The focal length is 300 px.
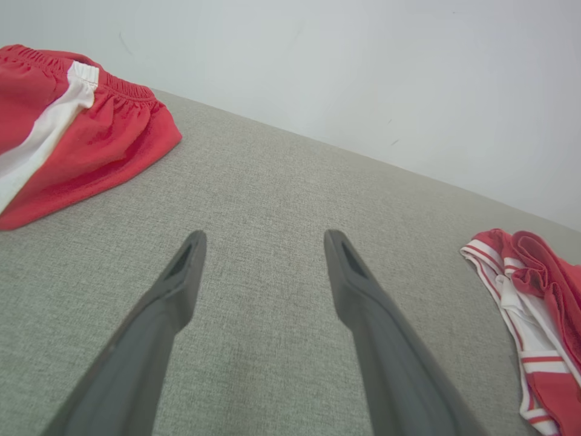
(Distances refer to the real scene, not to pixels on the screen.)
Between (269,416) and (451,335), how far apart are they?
15.4 cm

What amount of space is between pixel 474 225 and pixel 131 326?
43.3 centimetres

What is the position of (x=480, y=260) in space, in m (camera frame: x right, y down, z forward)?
(0.187, 0.042, 0.301)

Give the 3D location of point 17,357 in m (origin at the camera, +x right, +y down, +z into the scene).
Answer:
(-0.136, 0.070, 0.125)

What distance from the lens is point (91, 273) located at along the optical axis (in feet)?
0.54

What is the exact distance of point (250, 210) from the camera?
252 millimetres

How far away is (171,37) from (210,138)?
0.35 m

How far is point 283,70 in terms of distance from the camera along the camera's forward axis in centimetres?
57.5

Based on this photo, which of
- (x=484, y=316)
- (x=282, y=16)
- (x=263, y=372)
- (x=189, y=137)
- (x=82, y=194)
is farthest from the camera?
(x=282, y=16)

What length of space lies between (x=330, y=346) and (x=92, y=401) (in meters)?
0.16

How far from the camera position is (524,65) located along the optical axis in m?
0.58

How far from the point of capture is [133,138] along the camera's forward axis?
235mm

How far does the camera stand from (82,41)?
53.3 cm

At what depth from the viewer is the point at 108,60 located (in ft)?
1.81

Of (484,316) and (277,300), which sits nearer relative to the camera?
(277,300)

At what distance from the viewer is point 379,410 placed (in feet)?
0.21

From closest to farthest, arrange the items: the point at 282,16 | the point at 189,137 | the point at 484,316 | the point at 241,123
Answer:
1. the point at 484,316
2. the point at 189,137
3. the point at 241,123
4. the point at 282,16

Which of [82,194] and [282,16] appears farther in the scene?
[282,16]

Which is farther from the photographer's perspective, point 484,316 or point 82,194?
point 484,316

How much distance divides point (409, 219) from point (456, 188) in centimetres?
23.1

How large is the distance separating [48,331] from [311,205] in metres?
0.22

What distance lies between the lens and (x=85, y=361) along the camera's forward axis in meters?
0.14

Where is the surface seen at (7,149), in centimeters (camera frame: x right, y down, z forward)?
(-17.2, -4.3, 15.8)
